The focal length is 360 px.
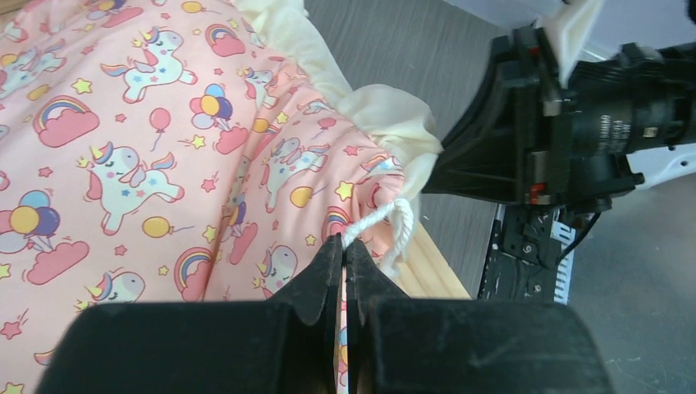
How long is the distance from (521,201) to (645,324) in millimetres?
444

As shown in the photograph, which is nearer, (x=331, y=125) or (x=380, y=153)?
(x=380, y=153)

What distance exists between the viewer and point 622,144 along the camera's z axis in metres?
0.204

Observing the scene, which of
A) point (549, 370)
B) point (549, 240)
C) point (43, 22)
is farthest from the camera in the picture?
point (549, 240)

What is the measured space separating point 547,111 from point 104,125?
0.268 m

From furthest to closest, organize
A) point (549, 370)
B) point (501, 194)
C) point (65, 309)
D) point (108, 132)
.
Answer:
point (501, 194), point (108, 132), point (65, 309), point (549, 370)

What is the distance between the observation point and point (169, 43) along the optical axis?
26.6 cm

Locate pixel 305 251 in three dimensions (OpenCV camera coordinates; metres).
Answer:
(-0.023, 0.029, 0.195)

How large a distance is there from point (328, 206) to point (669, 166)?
0.363 m

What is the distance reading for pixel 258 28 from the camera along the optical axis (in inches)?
13.77

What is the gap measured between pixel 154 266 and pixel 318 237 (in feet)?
0.366

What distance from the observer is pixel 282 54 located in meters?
0.334

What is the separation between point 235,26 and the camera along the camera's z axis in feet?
0.986

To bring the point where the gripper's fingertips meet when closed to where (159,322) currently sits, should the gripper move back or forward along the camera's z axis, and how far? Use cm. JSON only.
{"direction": "back", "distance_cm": 11.7}

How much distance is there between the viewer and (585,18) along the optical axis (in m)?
0.168

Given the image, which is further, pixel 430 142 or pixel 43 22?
pixel 43 22

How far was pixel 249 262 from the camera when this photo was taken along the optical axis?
0.709 feet

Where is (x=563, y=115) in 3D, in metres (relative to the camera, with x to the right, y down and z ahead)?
(0.115, -0.045, 0.188)

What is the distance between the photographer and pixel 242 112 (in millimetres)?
270

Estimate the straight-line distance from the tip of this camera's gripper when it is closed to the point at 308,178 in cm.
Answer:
7.5

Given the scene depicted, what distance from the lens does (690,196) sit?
1.922ft

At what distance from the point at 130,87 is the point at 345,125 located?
0.152 metres

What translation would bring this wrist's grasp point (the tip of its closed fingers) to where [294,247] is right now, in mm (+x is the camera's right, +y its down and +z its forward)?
(-28, 9, 50)

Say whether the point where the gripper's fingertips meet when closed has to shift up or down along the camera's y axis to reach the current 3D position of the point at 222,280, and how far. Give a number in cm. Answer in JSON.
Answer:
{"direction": "down", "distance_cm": 3.4}

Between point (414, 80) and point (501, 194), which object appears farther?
point (414, 80)

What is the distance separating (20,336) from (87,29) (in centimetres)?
21.3

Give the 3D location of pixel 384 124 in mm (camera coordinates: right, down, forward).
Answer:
(27, -56, 266)
